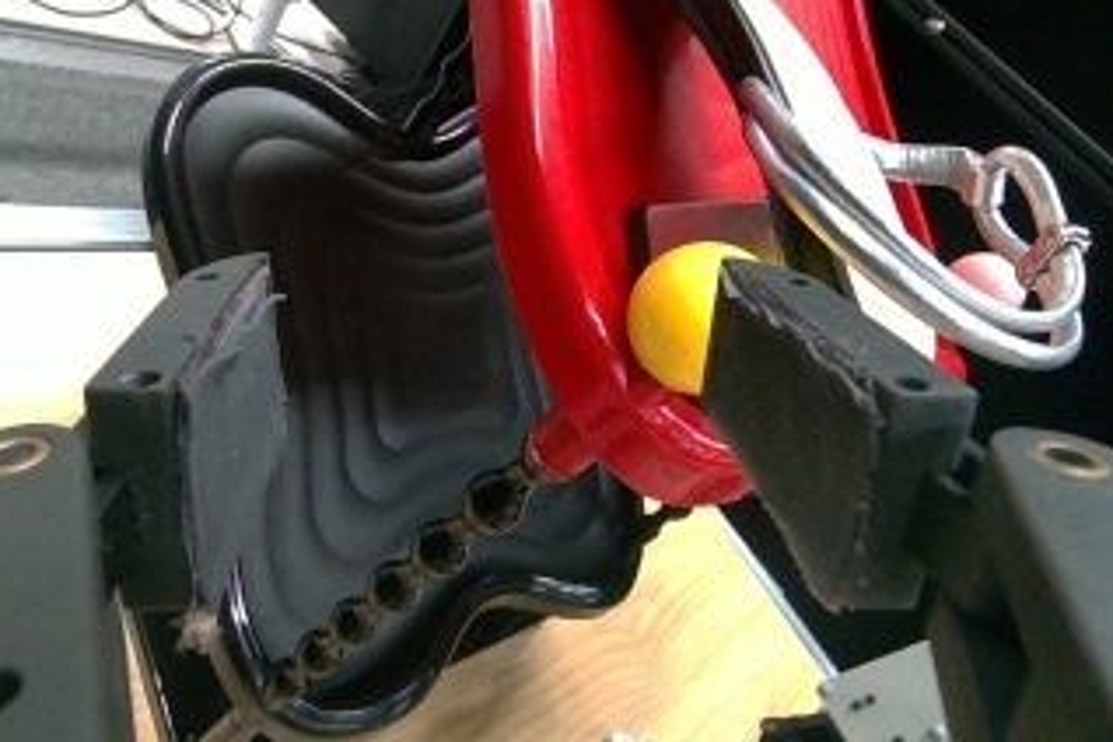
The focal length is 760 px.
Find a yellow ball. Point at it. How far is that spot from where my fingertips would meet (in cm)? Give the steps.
Where the fingertips would meet: at (481, 289), depth ≈ 10.8 cm
Yellow ball: at (670, 316), depth ≈ 15.4 cm
Ahead = object depth − fingertip depth = 15.4 − 10.8 = 4.6 cm
Right of the fingertips ≈ 4.0 cm
Down from the fingertips ≈ 0.3 cm
Distance = √(ahead² + right² + down²) = √(4.6² + 4.0² + 0.3²) = 6.1 cm
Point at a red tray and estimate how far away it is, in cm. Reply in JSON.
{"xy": [565, 127], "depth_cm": 17.7}
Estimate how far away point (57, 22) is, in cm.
164.9
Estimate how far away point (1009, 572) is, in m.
0.063
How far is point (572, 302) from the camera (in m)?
0.167
